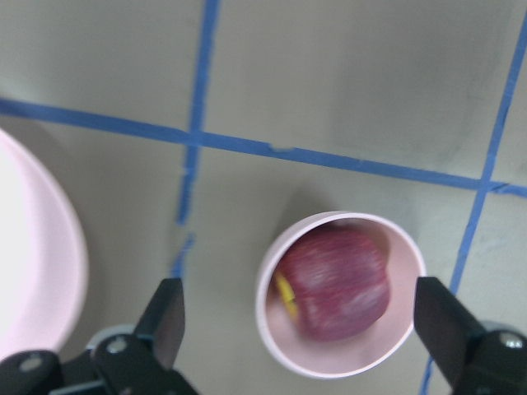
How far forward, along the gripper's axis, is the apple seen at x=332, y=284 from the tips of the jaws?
About 8.0 centimetres.
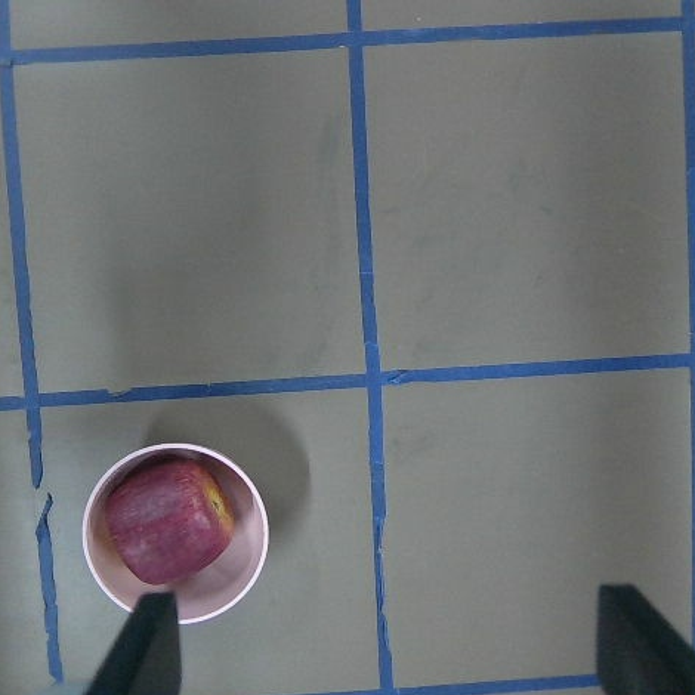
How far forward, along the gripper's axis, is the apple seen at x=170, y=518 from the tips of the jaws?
About 26.5 centimetres.
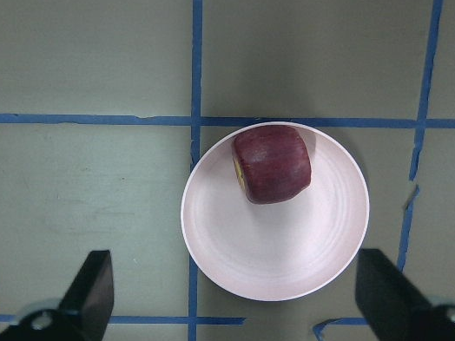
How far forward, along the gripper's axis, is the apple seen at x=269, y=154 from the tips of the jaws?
About 20.8 centimetres.
